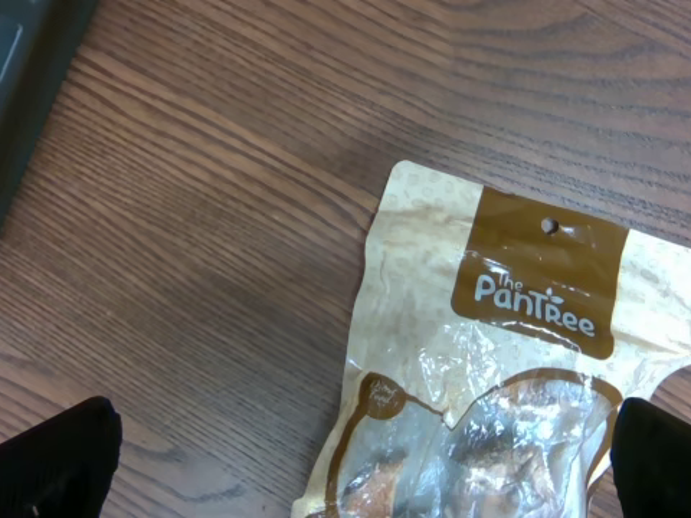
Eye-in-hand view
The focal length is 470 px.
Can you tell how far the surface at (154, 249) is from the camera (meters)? 0.244m
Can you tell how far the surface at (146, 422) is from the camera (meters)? 0.248m
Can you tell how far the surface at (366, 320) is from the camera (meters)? 0.221m
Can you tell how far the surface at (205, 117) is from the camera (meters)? 0.238m
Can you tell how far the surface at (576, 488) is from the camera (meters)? 0.205m
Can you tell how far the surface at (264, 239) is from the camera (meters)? 0.236m
